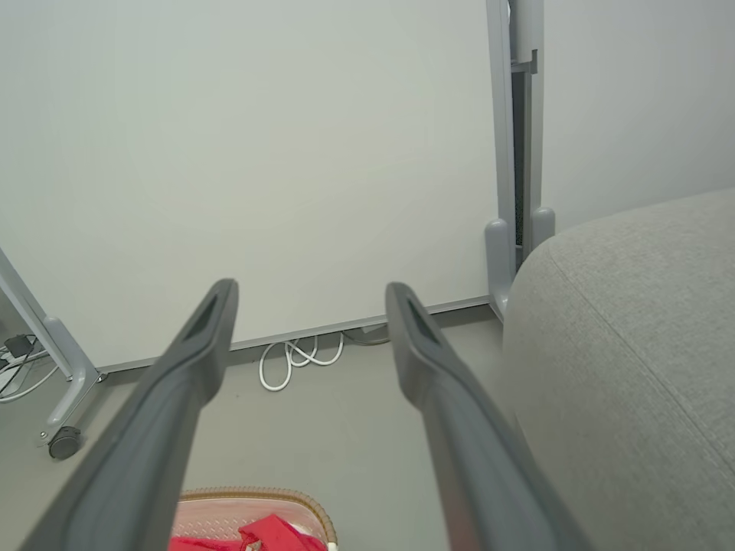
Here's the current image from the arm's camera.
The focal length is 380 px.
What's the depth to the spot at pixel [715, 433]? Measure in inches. 9in
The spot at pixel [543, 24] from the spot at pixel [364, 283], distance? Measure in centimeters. 50cm
